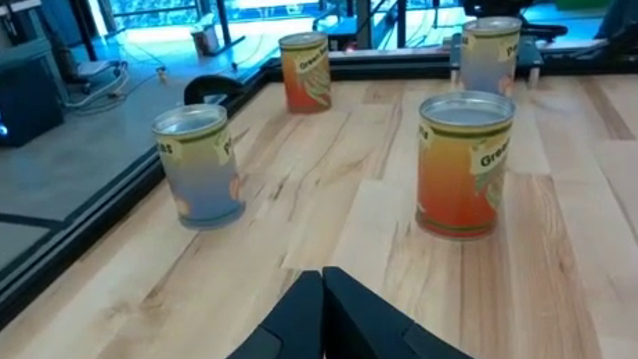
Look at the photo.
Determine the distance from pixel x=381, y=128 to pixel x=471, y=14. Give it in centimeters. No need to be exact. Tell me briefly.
Between pixel x=381, y=128 and pixel x=471, y=14, the distance is 25 cm.
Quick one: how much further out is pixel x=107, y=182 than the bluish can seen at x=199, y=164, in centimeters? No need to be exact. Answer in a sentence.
The distance from the camera to pixel x=107, y=182 exceeds that to the bluish can seen at x=199, y=164 by 188 cm.
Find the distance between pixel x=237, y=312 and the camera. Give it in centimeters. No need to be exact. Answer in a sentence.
Judging by eye, pixel x=237, y=312 is 31 cm from the camera.
